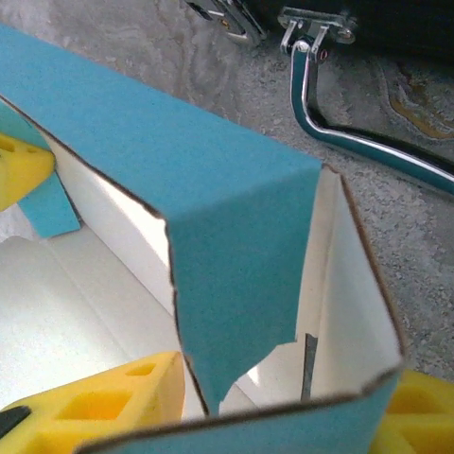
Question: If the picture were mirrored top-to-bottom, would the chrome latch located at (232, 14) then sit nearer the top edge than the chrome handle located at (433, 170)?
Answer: No.

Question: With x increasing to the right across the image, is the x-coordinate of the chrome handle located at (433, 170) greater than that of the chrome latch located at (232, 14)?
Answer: Yes.

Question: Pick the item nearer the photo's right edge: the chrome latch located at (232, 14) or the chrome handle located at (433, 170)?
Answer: The chrome handle.

